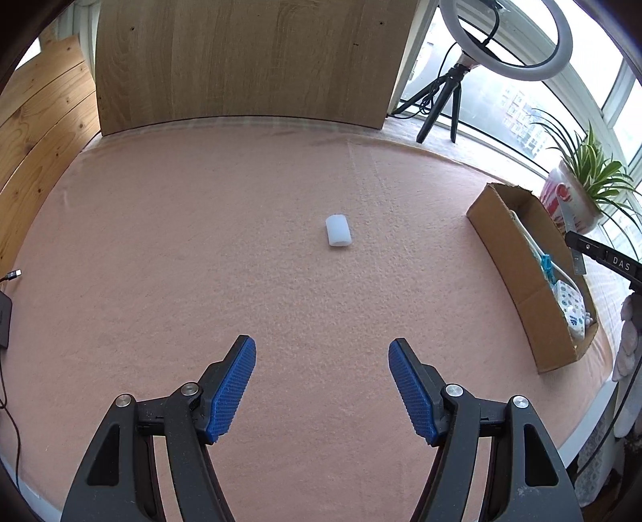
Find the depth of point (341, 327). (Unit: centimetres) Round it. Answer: 19 centimetres
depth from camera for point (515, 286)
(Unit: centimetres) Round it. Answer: 24 centimetres
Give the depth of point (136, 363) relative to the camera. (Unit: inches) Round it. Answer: 6 inches
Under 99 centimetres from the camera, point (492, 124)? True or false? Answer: true
